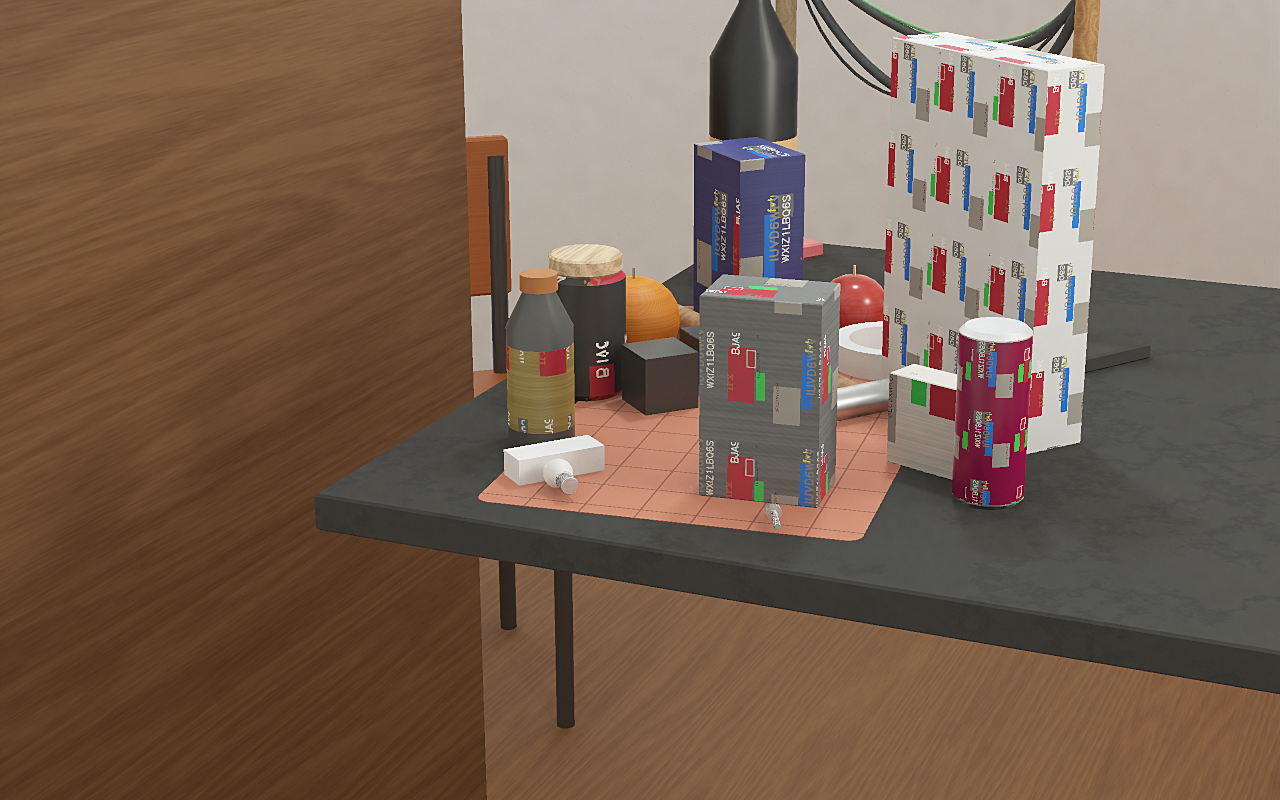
Of the point at (913, 366) and the point at (748, 185), the more distant from the viewpoint is the point at (748, 185).
The depth of the bolt at (774, 514) is 1.49 metres.
In terms of distance to the camera, between the point at (698, 39) and the box at (993, 210) the larger belongs to the point at (698, 39).
The distance from the camera to the jar at (593, 315) is 1.74 metres.
Along the camera's viewing axis, the bulb at (560, 476) is 1.54 metres out.
From the look of it, the point at (521, 700) is 3.30 metres from the camera.
As for the point at (795, 192) and the point at (919, 406), the farther away is the point at (795, 192).
